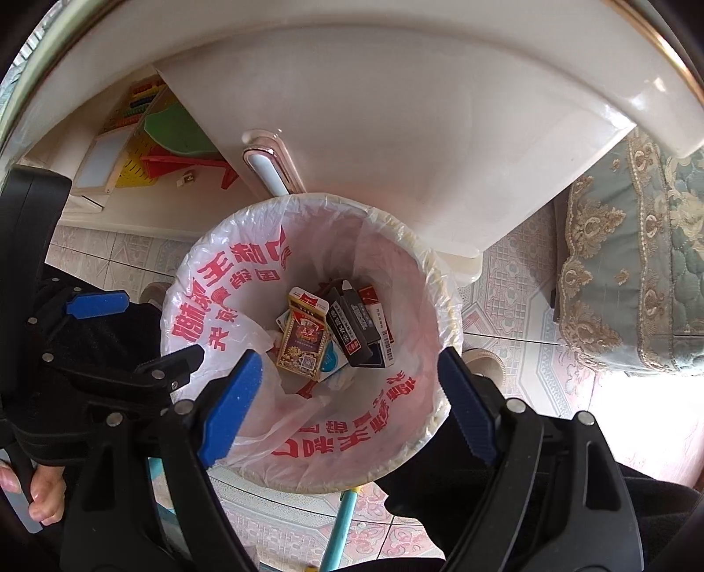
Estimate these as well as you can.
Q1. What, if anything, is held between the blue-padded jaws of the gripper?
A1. The gripper does not appear to be holding anything, as its jaws are open above the bin.

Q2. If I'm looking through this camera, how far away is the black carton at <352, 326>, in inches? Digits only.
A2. 12.8

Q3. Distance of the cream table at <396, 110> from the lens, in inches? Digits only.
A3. 4.8

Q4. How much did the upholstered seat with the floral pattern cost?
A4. The price of the seat cannot be determined from the photograph.

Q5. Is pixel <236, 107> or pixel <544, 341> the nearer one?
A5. pixel <236, 107>

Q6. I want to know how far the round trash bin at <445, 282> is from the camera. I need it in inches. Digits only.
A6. 7.6

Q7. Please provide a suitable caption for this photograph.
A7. An overhead view of a lined waste bin containing several small boxes, standing on a patterned tile floor beside a glossy cream piece of furniture.

